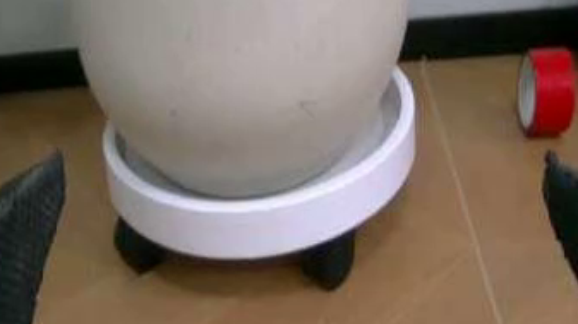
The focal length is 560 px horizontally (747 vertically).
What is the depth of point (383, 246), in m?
0.662
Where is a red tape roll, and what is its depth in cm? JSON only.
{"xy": [544, 93], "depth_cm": 74.7}
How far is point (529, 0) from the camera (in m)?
0.981
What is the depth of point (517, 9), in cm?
98.8
